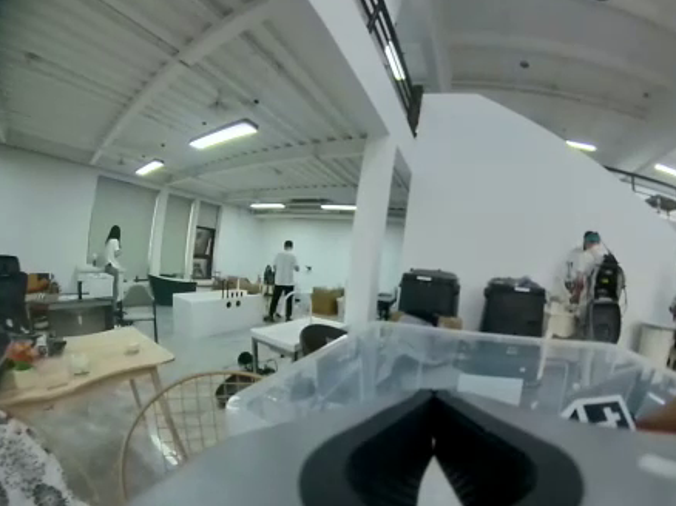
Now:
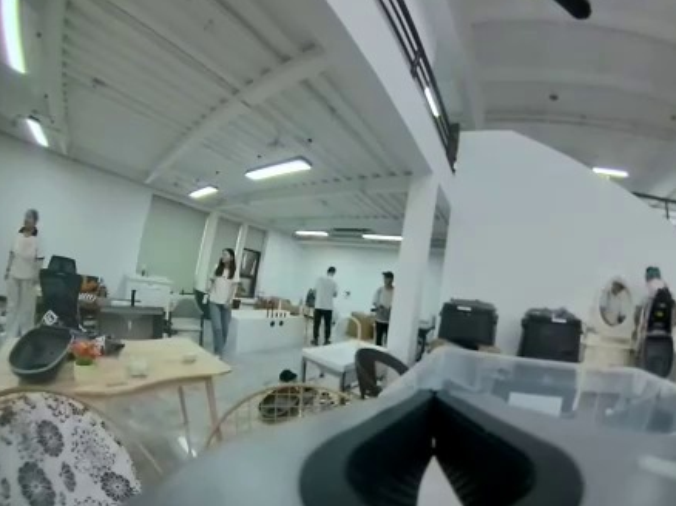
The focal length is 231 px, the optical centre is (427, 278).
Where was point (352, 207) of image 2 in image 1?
[308, 175]
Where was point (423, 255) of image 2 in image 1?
[380, 223]
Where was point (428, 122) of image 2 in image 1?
[387, 83]
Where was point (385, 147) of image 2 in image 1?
[338, 106]
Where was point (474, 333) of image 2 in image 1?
[435, 305]
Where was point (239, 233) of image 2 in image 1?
[192, 210]
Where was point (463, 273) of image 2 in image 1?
[424, 241]
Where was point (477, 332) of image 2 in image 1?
[438, 303]
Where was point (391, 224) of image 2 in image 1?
[349, 193]
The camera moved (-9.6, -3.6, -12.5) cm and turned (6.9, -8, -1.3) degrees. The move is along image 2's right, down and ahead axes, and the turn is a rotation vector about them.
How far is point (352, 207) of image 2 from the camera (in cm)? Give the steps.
In image 1: (308, 175)
Lens distortion: too large to triangulate
Estimated depth ≈ 446.4 cm
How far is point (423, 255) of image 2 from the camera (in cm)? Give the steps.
In image 1: (380, 223)
Lens distortion: small
Corrected for the turn = (380, 223) rotated by (-6.9, 8, 1.3) degrees = (414, 252)
Disparity in x = 414 - 423 = -9 px, too small to triangulate
Estimated depth ≈ 235.8 cm
